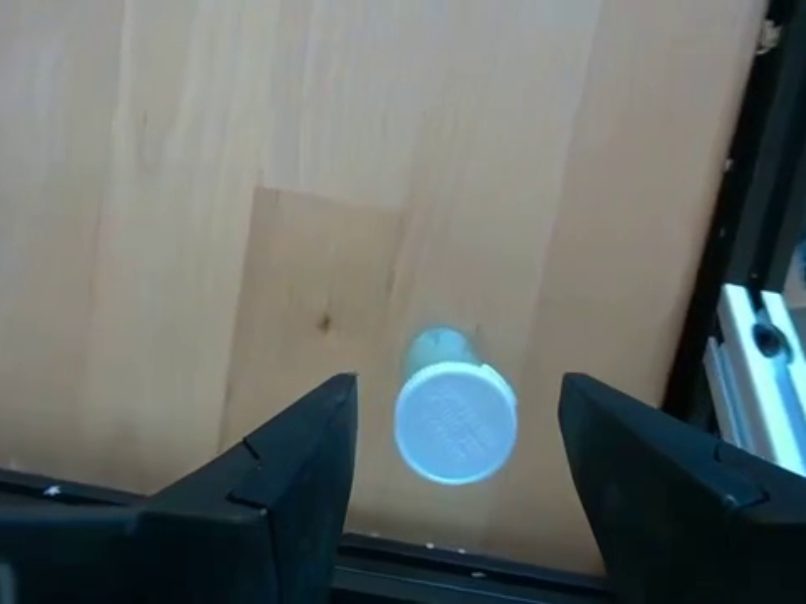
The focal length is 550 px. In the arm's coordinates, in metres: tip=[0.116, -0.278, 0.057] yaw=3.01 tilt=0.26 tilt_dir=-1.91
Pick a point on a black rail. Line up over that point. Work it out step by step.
Black rail: pixel (779, 187)
Spot straight below the gripper: (449, 388)
Offset right in the image ≈ 0.114 m
Offset up in the image ≈ 0.050 m
Image right, in the arm's axes = (cos(yaw), sin(yaw)) = (cos(3.01), sin(3.01)) = (-0.991, 0.131)
Image up, in the arm's axes = (-sin(yaw), cos(yaw)) = (-0.131, -0.991)
Move = offset right * image right + offset up * image up = 0.114 * (-0.991, 0.131) + 0.050 * (-0.131, -0.991) = (-0.120, -0.035) m
New position = tip + move = (0.116, -0.278) + (-0.120, -0.035) = (-0.004, -0.313) m
Distance to move = sqrt((-0.120)^2 + (-0.035)^2) = 0.125 m
Lined up already (within 0.02 m)? 0.125 >= 0.02, so no
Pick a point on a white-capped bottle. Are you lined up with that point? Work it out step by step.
White-capped bottle: pixel (452, 421)
Spot straight below the gripper: (449, 388)
Offset right in the image ≈ 0.001 m
Offset up in the image ≈ -0.008 m
Image right, in the arm's axes = (cos(yaw), sin(yaw)) = (cos(3.01), sin(3.01)) = (-0.991, 0.131)
Image up, in the arm's axes = (-sin(yaw), cos(yaw)) = (-0.131, -0.991)
Move = offset right * image right + offset up * image up = 0.001 * (-0.991, 0.131) + (-0.008) * (-0.131, -0.991) = (0.000, 0.008) m
New position = tip + move = (0.116, -0.278) + (0.000, 0.008) = (0.116, -0.270) m
Distance to move = sqrt(0.000^2 + 0.008^2) = 0.008 m
Lined up (within 0.02 m)? 0.008 < 0.02, so yes
